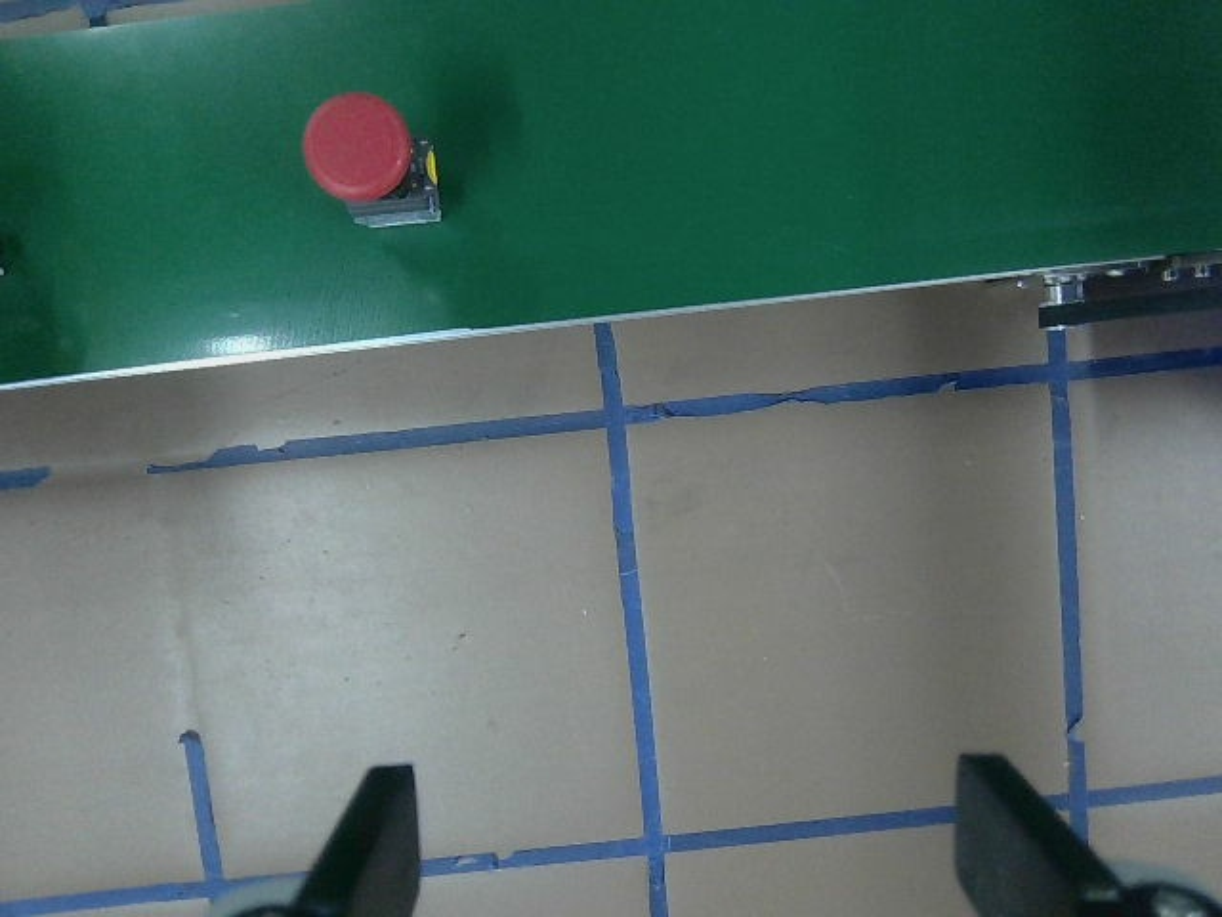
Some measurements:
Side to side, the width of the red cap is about 0.039 meters.
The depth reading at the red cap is 0.330 meters.
